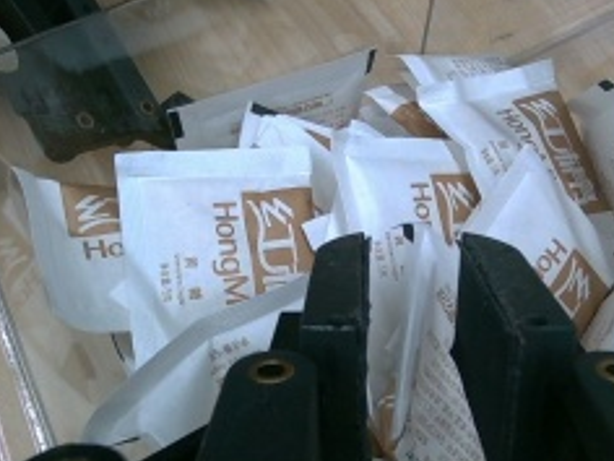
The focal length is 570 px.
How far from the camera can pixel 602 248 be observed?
15.3cm

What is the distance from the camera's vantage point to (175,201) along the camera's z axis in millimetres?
146

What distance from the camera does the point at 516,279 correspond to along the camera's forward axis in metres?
0.085

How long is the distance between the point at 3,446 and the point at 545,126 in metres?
0.156

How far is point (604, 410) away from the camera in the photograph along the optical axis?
0.194 feet

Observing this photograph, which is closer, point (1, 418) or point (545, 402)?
point (545, 402)

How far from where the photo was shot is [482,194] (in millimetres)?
148

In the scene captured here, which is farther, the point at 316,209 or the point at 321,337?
the point at 316,209

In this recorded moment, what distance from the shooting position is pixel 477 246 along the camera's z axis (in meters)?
0.100

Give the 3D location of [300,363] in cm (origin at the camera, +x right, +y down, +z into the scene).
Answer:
(-0.1, 1.7, 7.2)

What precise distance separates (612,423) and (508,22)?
148mm

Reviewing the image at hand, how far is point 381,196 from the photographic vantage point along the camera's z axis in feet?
0.477

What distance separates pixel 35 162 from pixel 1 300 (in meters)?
0.060

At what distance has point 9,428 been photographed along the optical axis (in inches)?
4.06

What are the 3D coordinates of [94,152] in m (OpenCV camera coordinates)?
(-0.061, -0.023, 0.173)

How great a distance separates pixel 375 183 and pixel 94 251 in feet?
0.242

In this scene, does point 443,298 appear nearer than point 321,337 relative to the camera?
No

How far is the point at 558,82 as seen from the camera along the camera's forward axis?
0.587ft

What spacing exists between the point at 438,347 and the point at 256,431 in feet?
0.242

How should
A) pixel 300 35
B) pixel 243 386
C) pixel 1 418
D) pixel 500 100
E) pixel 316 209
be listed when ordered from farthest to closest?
1. pixel 300 35
2. pixel 500 100
3. pixel 316 209
4. pixel 1 418
5. pixel 243 386

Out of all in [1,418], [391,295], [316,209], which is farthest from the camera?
[316,209]

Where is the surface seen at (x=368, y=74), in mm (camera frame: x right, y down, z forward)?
(21, -52, 189)

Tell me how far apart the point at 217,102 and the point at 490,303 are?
0.114 m
